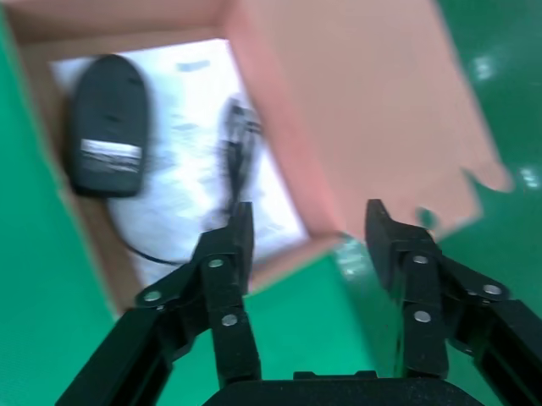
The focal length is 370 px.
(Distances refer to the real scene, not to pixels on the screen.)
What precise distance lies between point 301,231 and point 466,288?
10.28 inches

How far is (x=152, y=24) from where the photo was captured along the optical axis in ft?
1.130

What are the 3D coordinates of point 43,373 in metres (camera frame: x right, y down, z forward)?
(-0.158, 0.119, 0.261)

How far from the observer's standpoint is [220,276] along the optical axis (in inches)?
4.34

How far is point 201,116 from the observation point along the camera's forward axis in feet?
1.168

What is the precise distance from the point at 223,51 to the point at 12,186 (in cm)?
22.4

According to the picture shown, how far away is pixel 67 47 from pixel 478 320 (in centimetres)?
35.3

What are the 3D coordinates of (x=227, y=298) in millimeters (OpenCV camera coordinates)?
(-12, 26, 101)

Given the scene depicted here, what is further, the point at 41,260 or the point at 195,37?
the point at 195,37

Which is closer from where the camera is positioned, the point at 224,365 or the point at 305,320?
the point at 224,365

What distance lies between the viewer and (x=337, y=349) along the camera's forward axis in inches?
14.57

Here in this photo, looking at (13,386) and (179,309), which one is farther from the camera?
(13,386)

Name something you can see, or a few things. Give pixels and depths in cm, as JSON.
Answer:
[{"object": "mouse", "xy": [107, 125], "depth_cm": 29.2}]

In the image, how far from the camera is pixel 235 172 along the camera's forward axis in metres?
0.346

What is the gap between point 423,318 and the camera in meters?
0.090

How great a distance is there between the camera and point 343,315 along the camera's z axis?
384 millimetres

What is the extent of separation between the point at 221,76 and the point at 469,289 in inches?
12.89

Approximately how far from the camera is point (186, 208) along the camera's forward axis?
0.330 meters
